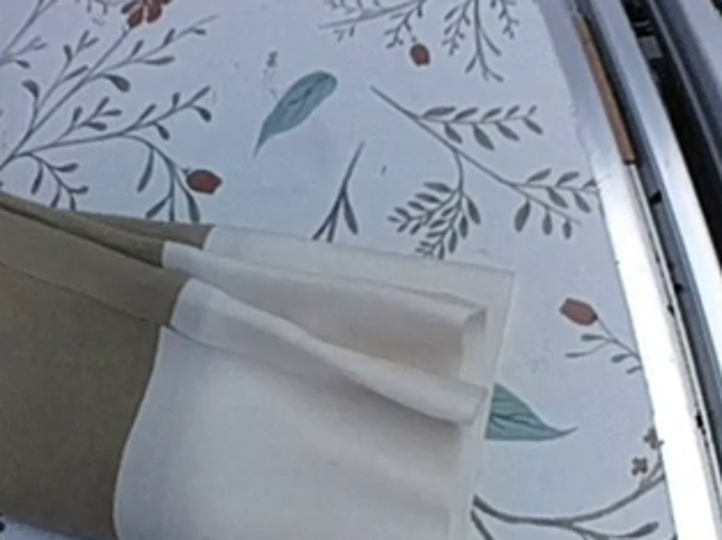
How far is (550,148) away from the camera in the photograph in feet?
0.649

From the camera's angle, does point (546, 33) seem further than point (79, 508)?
Yes

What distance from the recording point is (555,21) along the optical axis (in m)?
0.223

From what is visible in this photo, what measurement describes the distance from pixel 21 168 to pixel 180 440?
0.106 metres

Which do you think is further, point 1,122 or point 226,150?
point 1,122

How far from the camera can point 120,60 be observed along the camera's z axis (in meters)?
0.235

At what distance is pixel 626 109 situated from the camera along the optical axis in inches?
8.92

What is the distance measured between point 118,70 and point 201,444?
0.412 feet

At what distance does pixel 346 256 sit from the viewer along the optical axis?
19.1 centimetres

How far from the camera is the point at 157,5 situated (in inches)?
9.57

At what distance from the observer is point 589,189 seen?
191 mm

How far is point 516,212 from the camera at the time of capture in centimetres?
19.1

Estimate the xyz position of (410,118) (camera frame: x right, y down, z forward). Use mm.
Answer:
(13, -41, 208)

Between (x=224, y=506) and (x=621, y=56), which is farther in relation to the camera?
(x=621, y=56)

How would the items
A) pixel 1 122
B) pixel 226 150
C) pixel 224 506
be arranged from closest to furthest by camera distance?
pixel 224 506 → pixel 226 150 → pixel 1 122

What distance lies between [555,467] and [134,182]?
13.5 centimetres

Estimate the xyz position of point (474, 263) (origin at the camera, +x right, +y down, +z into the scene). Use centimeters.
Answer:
(2.7, -0.2, 18.7)

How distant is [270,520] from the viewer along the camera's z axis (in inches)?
6.53

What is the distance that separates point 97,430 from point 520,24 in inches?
6.26

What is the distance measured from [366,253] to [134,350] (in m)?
0.061

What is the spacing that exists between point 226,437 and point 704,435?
12.0 cm

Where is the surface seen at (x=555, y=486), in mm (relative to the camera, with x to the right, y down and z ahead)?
(42, 46, 162)

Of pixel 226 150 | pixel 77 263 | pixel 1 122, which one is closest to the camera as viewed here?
pixel 77 263
